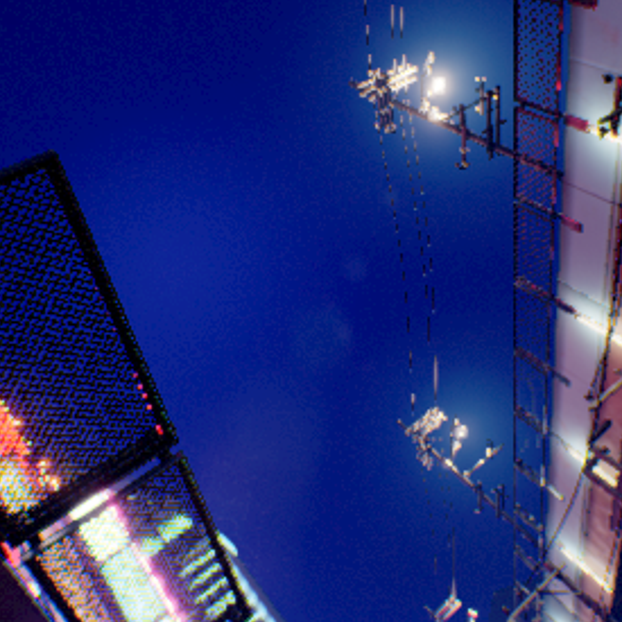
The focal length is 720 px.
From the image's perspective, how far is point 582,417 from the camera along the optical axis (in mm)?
18878

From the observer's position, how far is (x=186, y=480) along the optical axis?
565 centimetres

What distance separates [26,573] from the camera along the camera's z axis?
2620cm

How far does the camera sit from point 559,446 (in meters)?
20.6

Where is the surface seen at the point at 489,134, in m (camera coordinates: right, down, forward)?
(4.41, -4.37, 16.87)

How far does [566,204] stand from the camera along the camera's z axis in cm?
1522

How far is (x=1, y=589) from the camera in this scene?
518 centimetres

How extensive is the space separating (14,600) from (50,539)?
518 millimetres

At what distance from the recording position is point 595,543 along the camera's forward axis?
2173cm

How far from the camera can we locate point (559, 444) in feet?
67.2

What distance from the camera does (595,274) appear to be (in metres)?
15.6

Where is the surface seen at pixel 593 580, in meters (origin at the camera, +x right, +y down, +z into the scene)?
(8.96, 8.21, 22.98)

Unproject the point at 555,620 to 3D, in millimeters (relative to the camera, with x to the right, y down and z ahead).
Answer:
(8947, 10892, 26750)
